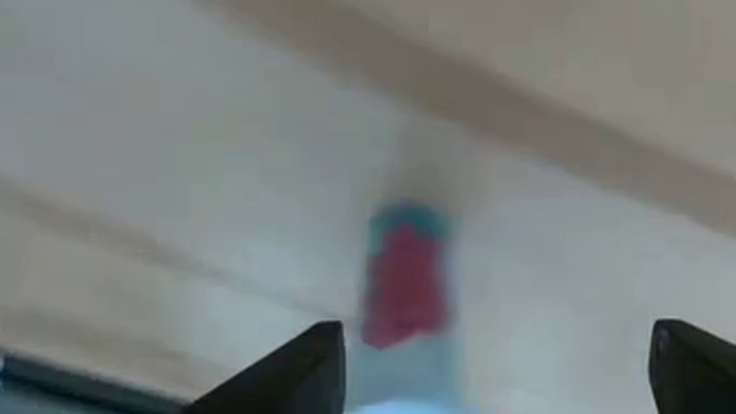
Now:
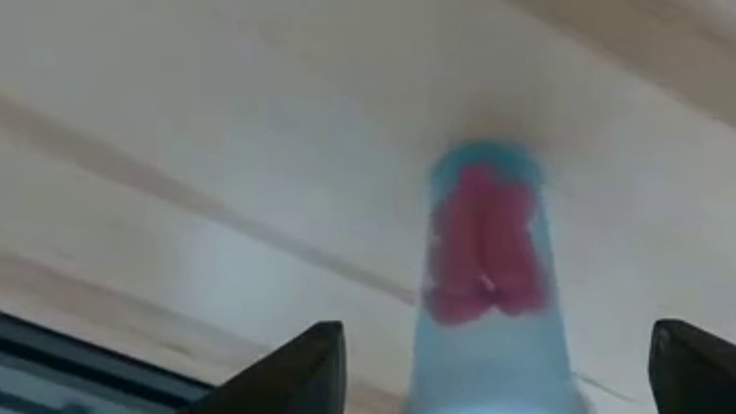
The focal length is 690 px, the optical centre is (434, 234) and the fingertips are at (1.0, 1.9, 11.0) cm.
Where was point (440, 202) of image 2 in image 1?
[371, 255]
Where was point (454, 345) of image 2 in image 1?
[383, 362]
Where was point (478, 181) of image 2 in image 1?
[398, 239]
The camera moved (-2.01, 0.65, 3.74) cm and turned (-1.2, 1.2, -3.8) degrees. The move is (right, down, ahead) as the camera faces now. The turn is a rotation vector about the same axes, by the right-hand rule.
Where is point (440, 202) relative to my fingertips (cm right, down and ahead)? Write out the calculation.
Match in image 1: (371, 255)
Lens distortion: small
With the camera's turn undone = (371, 255) rotated by (1.2, -1.2, 3.8) degrees = (356, 236)
Shift in x = 356 - 440 = -84 px
Pixels from centre = 356 - 434 = -78 px
Depth = (focal length × move right - pixels from centre × move ahead) / shift = (690 × (-2.01) - (-78) × 3.74) / (-84) = (-1386.9 - (-291.72)) / (-84) = -1095.18 / (-84) = 13.0 cm
Right of the camera = (x - centre x) × depth / focal length = (440 - 434) × 13.0 / 690 = 0.1 cm
Down from the camera = (y - centre y) × depth / focal length = (202 - 234) × 13.0 / 690 = -0.6 cm
From the fingertips = (right, down, depth) - fingertips = (0.1, -0.6, 13.0) - (1.0, 1.9, 11.0) = (-0.9, -2.5, 2.0) cm
Would closing now pinch that exact spot? no
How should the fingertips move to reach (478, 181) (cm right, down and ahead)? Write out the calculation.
Match in image 1: (398, 239)
Lens distortion: small
With the camera's turn undone = (398, 239) rotated by (1.2, -1.2, 3.8) degrees = (384, 222)
Shift in x = 384 - 478 = -94 px
Pixels from centre = 384 - 434 = -50 px
Depth = (focal length × move right - pixels from centre × move ahead) / shift = (690 × (-2.01) - (-50) × 3.74) / (-94) = (-1386.9 - (-187)) / (-94) = -1199.9 / (-94) = 12.8 cm
Right of the camera = (x - centre x) × depth / focal length = (478 - 434) × 12.8 / 690 = 0.8 cm
Down from the camera = (y - centre y) × depth / focal length = (181 - 234) × 12.8 / 690 = -1.0 cm
From the fingertips = (right, down, depth) - fingertips = (0.8, -1.0, 12.8) - (1.0, 1.9, 11.0) = (-0.2, -2.9, 1.8) cm
Would closing now pinch that exact spot? no
